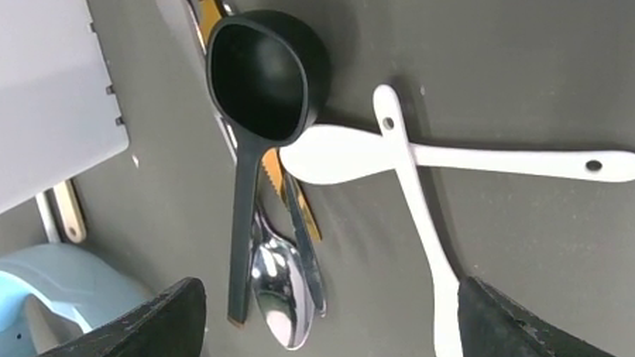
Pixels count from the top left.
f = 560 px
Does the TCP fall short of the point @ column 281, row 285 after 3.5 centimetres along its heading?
Yes
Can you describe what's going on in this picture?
A black scoop, two white utensils, a shiny metal spoon and some other utensils lie on a grey surface, with a light blue container and a white object at the left and dark gripper fingers at the bottom.
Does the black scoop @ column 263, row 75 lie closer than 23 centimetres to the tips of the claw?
Yes
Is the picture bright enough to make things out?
Yes, the lighting is bright enough to see the objects clearly.
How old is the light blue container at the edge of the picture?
I can't tell its age from a photo.
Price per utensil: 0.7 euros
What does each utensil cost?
Each utensil costs 0.7 euros.
